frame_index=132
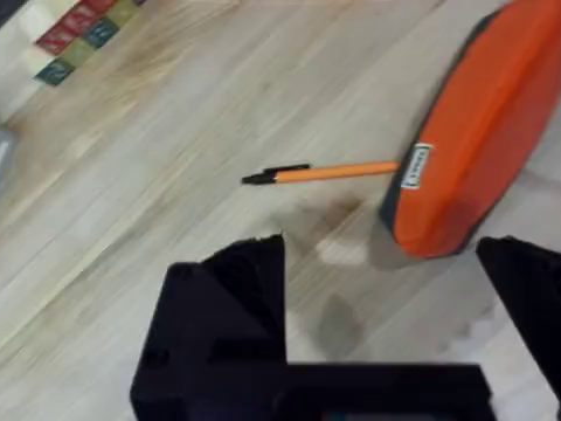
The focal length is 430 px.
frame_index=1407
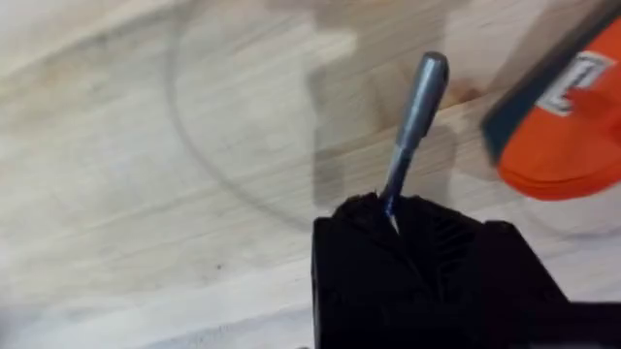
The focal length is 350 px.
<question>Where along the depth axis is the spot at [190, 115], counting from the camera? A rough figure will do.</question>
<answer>28 cm</answer>
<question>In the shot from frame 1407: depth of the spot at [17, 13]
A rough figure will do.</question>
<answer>26 cm</answer>
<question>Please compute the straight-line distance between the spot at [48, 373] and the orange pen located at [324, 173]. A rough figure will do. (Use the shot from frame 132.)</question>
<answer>33 cm</answer>
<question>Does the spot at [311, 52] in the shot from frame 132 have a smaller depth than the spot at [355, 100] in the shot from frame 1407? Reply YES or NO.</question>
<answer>NO</answer>
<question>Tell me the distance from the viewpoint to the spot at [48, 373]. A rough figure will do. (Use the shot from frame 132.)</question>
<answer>42 cm</answer>
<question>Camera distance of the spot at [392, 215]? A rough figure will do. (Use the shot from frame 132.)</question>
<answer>37 cm</answer>
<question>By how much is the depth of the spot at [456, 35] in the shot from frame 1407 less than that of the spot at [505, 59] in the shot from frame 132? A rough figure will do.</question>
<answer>5 cm</answer>
